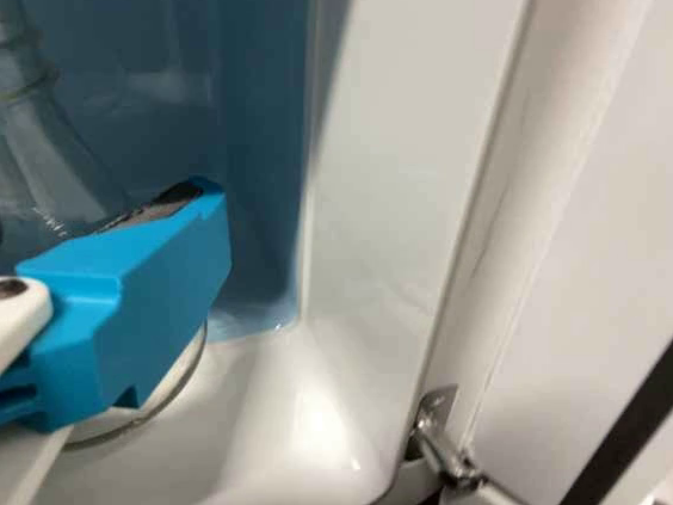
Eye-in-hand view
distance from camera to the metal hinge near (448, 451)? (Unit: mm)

about 158 millimeters

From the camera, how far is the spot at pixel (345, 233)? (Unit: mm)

about 166 millimeters

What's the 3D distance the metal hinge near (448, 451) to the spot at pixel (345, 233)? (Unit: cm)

about 7.4 centimeters

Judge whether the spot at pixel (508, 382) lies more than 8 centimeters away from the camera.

yes

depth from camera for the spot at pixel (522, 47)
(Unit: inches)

about 3.7 inches

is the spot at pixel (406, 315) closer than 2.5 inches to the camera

no

